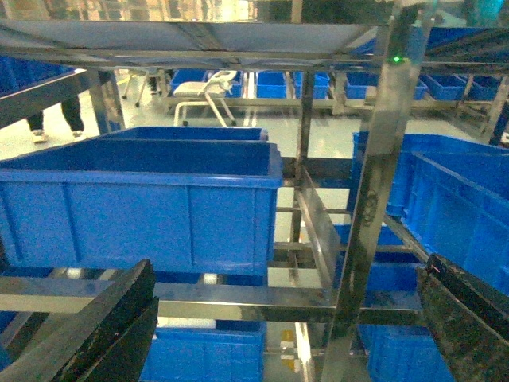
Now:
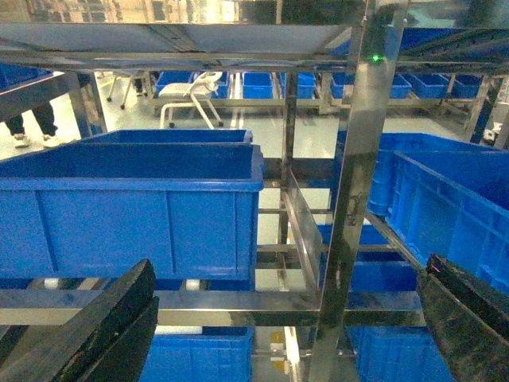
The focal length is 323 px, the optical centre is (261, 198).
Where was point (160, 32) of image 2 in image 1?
[187, 30]
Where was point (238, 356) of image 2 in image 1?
[250, 351]
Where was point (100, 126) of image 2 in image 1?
[119, 123]
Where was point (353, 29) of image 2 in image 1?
[378, 29]
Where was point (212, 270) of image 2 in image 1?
[230, 265]
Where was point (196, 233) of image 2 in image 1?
[214, 228]
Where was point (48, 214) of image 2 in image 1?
[73, 206]
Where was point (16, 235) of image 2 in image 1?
[42, 226]
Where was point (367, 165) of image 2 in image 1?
[389, 165]
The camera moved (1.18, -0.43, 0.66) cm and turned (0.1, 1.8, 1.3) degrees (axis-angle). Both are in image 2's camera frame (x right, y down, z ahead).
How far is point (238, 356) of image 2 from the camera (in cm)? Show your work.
Match in image 1: (250, 351)
Lens distortion: small
Without the rotation = (250, 351) rotated by (-0.1, -1.8, -1.3) degrees = (243, 352)
Disparity in x = 243 − 238 = 5 px, too small to triangulate
Estimated depth ≈ 72.8 cm
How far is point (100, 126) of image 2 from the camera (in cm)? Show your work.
Match in image 1: (119, 123)
Lens distortion: small
Without the rotation = (119, 123) rotated by (-0.1, -1.8, -1.3) degrees = (105, 126)
Disparity in x = 105 − 100 = 5 px, too small to triangulate
Estimated depth ≈ 106.6 cm
